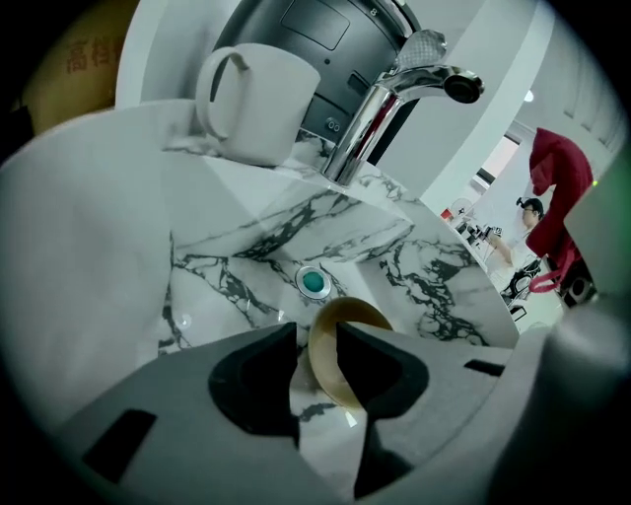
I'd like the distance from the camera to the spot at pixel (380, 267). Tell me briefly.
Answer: The distance from the camera to the spot at pixel (380, 267) is 342 millimetres.
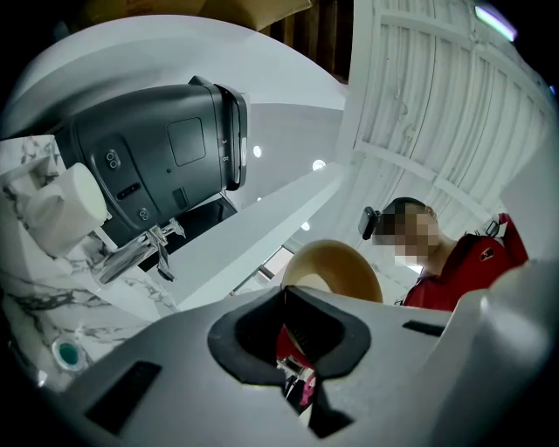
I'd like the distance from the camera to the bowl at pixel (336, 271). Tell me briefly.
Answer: The distance from the camera to the bowl at pixel (336, 271) is 145 millimetres.
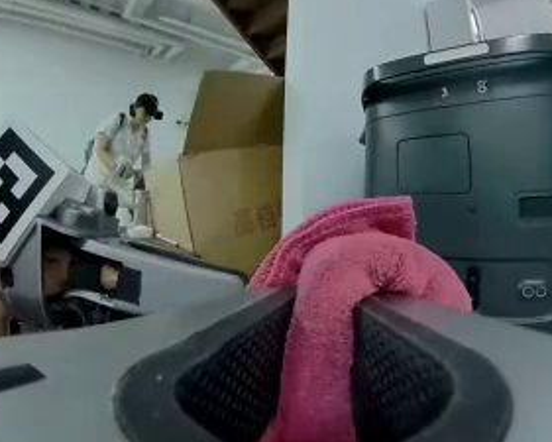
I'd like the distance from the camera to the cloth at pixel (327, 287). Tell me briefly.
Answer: The distance from the camera to the cloth at pixel (327, 287) is 106 millimetres.
